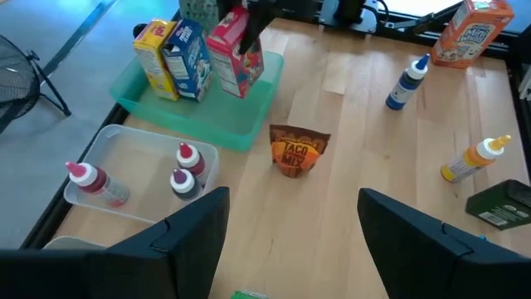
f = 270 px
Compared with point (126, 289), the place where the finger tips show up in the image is higher.
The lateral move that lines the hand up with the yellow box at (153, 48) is 18.5 centimeters left.
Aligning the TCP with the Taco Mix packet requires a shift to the right.
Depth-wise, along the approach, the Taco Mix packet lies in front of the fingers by 26.6 centimeters.
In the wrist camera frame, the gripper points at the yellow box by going up.
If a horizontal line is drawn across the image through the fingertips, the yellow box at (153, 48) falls above it.
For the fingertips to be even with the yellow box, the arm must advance 33.6 centimeters.
